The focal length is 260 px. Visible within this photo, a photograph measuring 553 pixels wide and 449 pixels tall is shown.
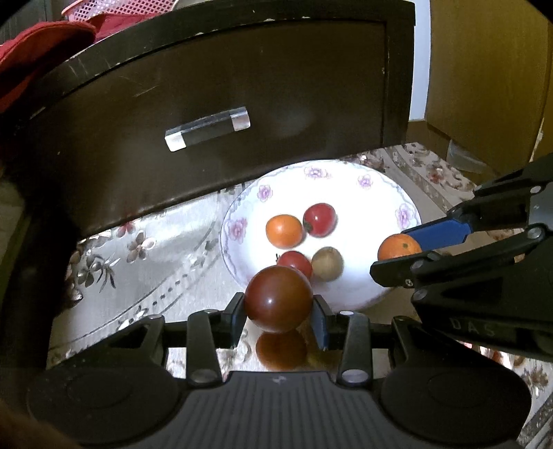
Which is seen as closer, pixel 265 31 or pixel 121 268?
pixel 265 31

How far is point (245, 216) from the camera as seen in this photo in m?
0.26

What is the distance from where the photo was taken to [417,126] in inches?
29.66

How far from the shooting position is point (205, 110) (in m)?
0.24

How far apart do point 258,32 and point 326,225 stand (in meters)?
0.20

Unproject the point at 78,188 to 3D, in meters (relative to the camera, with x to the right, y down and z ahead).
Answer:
(-0.247, -0.062, 0.243)

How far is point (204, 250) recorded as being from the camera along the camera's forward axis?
0.26m

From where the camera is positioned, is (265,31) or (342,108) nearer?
(265,31)

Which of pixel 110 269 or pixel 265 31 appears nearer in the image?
pixel 265 31

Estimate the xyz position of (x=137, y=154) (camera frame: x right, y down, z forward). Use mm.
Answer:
(-158, -94, 246)

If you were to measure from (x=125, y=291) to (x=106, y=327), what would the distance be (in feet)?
0.15

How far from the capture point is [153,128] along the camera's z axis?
233 mm

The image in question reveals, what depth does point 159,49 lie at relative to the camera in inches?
6.88

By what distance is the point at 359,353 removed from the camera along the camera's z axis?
0.231 ft

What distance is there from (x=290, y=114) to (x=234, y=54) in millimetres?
95

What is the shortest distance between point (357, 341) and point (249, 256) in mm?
160

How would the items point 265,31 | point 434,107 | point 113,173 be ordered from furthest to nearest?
point 434,107
point 113,173
point 265,31

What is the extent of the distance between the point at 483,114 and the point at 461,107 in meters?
0.09

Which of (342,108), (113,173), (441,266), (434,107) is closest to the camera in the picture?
(441,266)

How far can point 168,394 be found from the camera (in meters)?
0.05

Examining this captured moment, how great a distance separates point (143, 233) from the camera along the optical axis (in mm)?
284

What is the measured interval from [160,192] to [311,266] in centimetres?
20.7

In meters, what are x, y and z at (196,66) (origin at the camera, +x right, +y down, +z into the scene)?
(-0.080, -0.169, 0.201)
